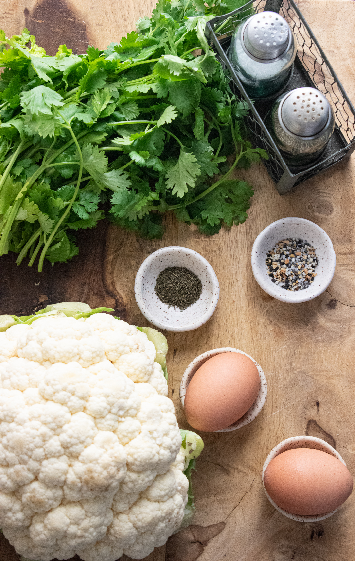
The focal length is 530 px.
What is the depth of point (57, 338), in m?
0.315
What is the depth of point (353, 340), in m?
0.385
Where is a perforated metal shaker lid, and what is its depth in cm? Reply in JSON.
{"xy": [305, 111], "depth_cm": 33.5}
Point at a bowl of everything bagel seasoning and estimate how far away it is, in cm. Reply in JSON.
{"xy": [293, 260], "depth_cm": 39.0}
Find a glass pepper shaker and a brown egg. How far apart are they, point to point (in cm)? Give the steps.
Glass pepper shaker: at (263, 54), depth ≈ 33.3 cm
Brown egg: at (221, 391), depth ≈ 34.2 cm
Difference in the image plane ≈ 21.4 cm
Depth difference = 34.2 - 33.3 = 0.9 cm
Total distance = √(difference in the image plane² + depth difference²) = √(21.4² + 0.9²) = 21.4 cm
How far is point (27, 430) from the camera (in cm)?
29.7
